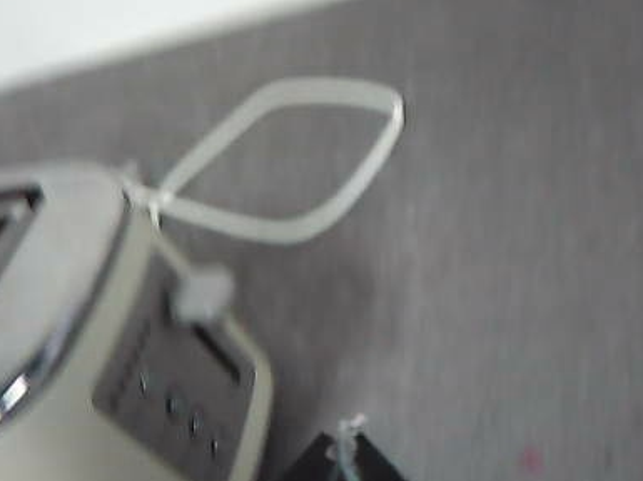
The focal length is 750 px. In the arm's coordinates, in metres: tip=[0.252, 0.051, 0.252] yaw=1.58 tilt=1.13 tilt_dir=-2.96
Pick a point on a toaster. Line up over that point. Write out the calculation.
Toaster: pixel (20, 421)
Spot straight below the gripper: below the image
Error right in the image: about -0.151 m
Error up in the image: about 0.080 m
Image right, in the arm's axes = (cos(yaw), sin(yaw)) = (cos(1.58), sin(1.58)) = (-0.009, 1.000)
Image up, in the arm's axes = (-sin(yaw), cos(yaw)) = (-1.000, -0.009)
Move = error right * image right + error up * image up = -0.151 * (-0.009, 1.000) + 0.080 * (-1.000, -0.009) = (-0.079, -0.152) m
Goal = tip + move = (0.252, 0.051) + (-0.079, -0.152) = (0.173, -0.101) m
Length of the move = sqrt((-0.079)^2 + (-0.152)^2) = 0.171 m
Lined up to begin with (within 0.02 m)? 0.171 >= 0.02, so no
